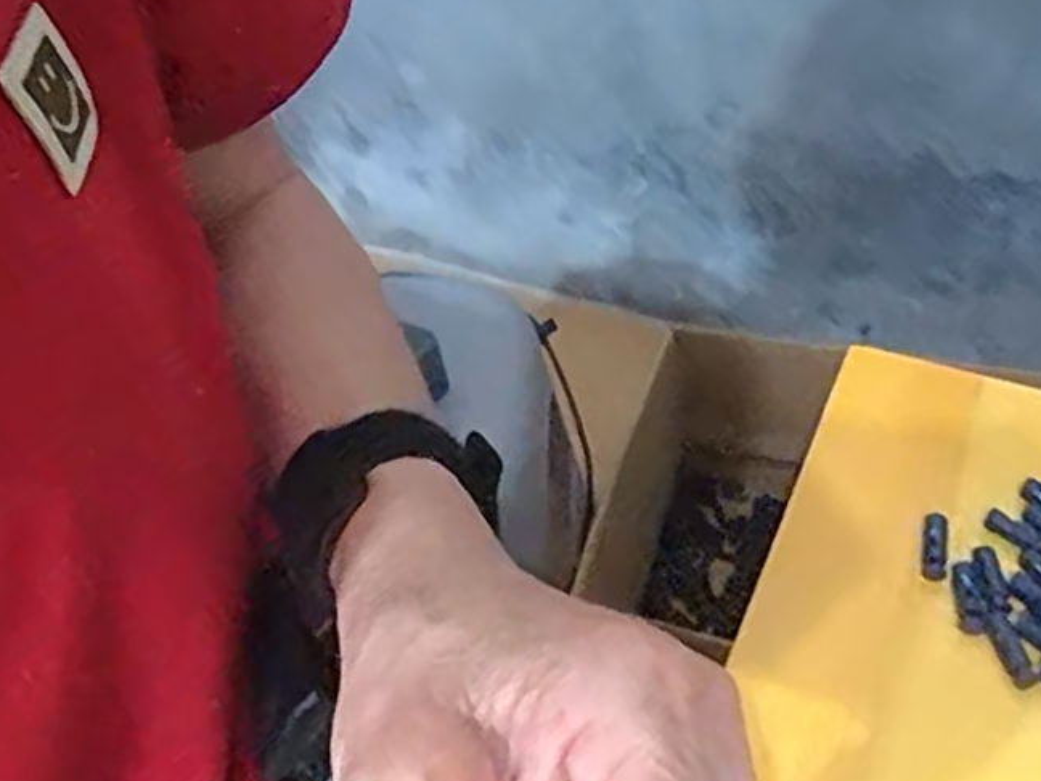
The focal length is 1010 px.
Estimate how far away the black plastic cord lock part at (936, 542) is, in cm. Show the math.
Endpoints: (935, 512), (933, 581)
Actual span ≈ 2.4 cm
Span in the image = √((935 - 933)² + (581 - 512)²) = 69 px
Distance from the camera = focal length × actual span / span in the image = 1010 × 2.4 / 69 = 35.1 cm
